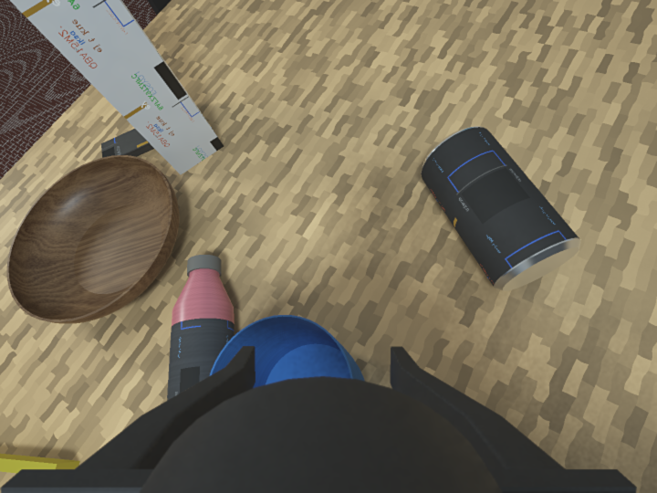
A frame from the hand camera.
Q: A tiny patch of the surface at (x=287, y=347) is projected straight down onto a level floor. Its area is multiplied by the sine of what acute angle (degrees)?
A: 5°.
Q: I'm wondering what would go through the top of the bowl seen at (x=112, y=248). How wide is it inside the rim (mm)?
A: 175 mm.
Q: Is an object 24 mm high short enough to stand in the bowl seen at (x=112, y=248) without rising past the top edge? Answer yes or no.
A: Yes.
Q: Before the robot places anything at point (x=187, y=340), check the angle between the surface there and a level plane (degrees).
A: 2°.
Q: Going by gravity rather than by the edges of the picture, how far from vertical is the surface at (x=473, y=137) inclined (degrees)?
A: 78°.
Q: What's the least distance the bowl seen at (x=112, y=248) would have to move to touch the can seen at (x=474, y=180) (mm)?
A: 232 mm.
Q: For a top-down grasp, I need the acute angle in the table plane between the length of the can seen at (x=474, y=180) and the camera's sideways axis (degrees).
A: 68°.
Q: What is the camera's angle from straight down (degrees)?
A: 27°.
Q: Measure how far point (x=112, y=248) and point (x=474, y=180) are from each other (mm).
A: 366 mm.
